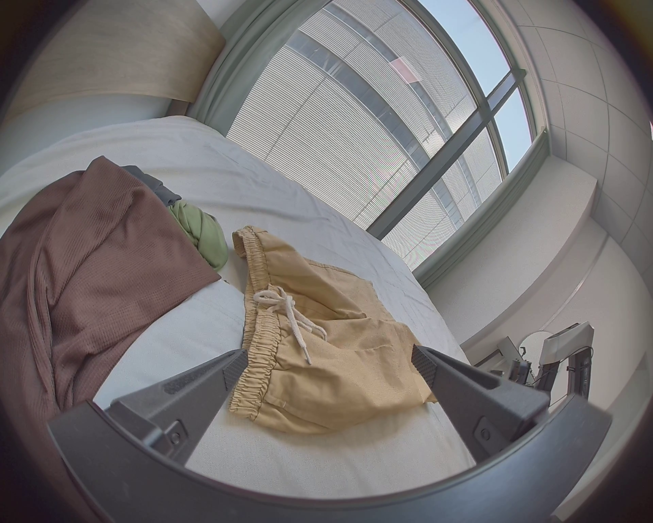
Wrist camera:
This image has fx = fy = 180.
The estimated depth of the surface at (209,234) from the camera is 224 mm.
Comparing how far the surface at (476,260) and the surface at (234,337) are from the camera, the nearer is the surface at (234,337).
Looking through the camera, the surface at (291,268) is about 268 mm away.
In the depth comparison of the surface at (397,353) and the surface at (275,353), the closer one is the surface at (275,353).
